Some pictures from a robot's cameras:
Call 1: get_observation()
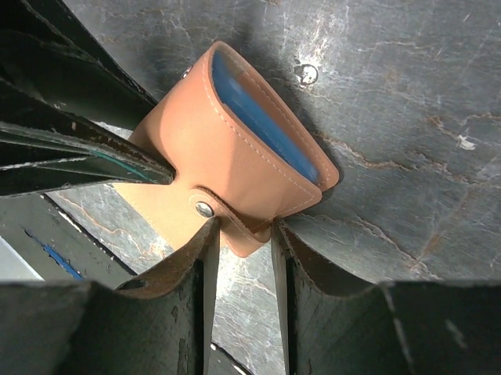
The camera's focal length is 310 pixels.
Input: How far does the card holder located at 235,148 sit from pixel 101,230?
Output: 17.9 cm.
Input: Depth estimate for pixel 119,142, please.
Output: 12.4 cm.
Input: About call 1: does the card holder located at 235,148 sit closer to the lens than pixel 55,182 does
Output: Yep.
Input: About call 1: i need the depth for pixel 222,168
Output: 12.4 cm.
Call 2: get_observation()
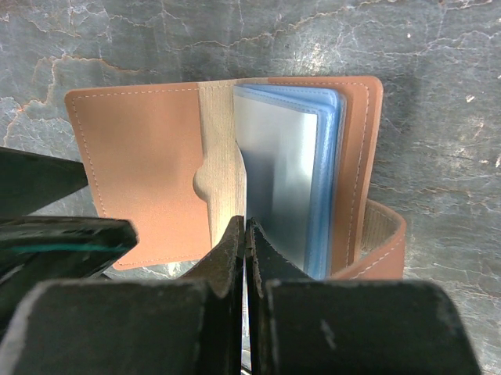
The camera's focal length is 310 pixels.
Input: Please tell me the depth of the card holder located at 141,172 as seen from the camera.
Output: 15.6 cm.
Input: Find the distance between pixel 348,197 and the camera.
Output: 11.0 cm.
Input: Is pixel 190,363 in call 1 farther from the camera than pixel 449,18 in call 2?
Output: Nope.
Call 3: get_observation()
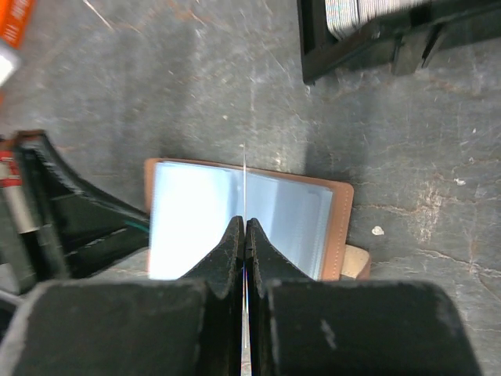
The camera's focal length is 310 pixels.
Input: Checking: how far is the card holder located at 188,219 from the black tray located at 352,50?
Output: 16.1 cm.
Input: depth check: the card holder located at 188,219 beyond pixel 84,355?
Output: Yep.
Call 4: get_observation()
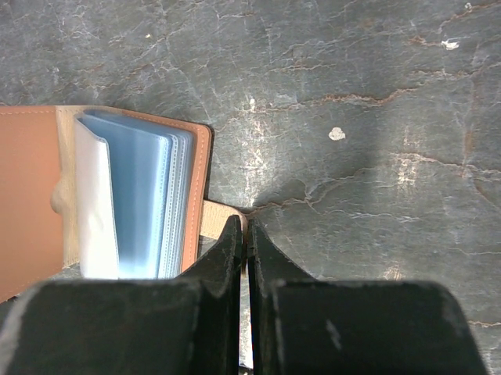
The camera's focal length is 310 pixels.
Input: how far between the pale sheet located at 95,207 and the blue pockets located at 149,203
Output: 2.7 cm.
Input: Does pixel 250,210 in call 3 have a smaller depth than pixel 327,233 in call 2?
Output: Nope.
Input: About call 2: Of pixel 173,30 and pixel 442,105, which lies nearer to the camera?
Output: Pixel 442,105.
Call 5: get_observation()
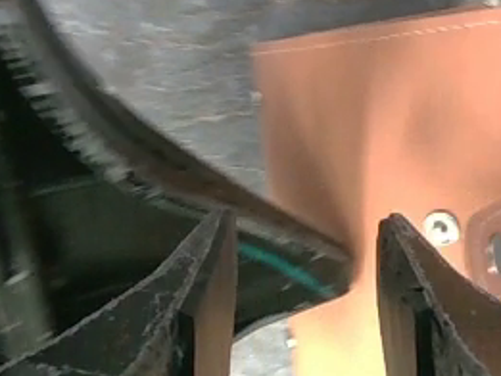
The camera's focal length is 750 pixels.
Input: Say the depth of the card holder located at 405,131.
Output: 18.5 cm.
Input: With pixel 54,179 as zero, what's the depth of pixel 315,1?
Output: 6.7 cm.
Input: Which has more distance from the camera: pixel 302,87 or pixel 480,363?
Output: Pixel 302,87.
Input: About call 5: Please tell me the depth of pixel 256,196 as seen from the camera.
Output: 19.0 cm.
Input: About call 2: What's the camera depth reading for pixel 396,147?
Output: 13.5 cm.
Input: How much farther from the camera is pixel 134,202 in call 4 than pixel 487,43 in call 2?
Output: 5.4 cm.
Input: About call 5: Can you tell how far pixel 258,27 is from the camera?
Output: 22.5 cm.
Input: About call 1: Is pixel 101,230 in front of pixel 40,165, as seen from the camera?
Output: Nope.
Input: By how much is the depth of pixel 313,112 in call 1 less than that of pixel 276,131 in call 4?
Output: 2.7 cm.
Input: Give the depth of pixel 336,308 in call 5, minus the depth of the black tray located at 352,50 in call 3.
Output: 7.5 cm.
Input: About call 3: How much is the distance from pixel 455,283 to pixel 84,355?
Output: 21.6 cm.
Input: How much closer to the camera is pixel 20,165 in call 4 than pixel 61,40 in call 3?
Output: 15.0 cm.
